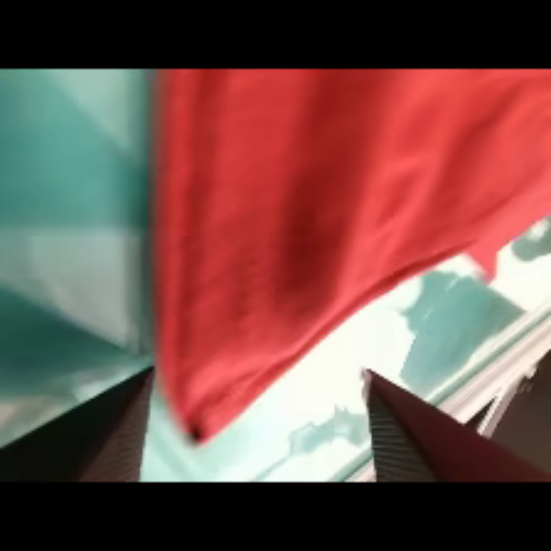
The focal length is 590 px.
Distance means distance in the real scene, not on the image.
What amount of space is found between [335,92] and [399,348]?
0.173 meters

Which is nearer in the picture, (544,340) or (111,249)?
(111,249)

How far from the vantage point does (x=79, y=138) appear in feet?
0.381

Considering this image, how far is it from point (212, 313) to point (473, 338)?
23.9 centimetres

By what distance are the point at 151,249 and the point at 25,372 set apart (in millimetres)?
43

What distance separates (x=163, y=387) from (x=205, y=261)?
1.83 inches

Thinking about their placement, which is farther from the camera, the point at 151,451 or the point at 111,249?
the point at 151,451

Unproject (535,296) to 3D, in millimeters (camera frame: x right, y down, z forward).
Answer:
(183, 7, 390)

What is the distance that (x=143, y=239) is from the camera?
0.143 metres

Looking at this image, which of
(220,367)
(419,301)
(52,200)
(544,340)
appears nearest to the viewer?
(52,200)

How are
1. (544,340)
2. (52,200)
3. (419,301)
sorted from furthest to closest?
(544,340) > (419,301) > (52,200)

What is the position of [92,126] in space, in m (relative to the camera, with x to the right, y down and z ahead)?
(-0.032, -0.031, 0.116)

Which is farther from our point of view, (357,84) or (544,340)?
(544,340)

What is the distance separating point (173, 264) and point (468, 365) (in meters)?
0.293

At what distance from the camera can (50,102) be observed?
108 millimetres

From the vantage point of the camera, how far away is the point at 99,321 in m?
0.150

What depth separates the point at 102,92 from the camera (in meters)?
0.113

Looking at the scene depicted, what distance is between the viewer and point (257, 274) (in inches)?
6.84

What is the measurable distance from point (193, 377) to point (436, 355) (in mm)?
194

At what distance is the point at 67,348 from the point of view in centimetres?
14.8

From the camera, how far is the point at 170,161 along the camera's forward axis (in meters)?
0.130

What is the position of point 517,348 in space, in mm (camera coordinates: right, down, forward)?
(195, 47, 442)

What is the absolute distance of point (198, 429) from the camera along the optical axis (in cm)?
20.6
